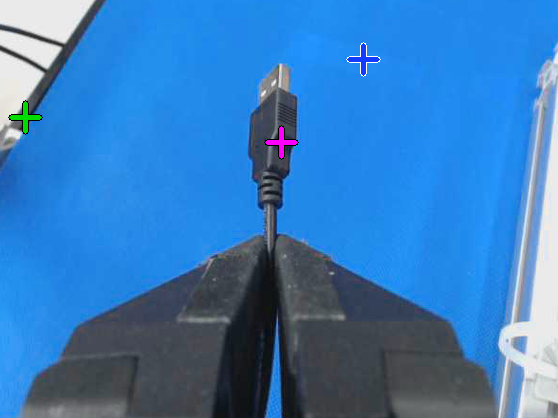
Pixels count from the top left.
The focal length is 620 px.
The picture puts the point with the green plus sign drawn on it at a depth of 314 mm.
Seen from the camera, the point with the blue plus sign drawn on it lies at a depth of 338 mm.
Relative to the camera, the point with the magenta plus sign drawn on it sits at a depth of 150 mm.
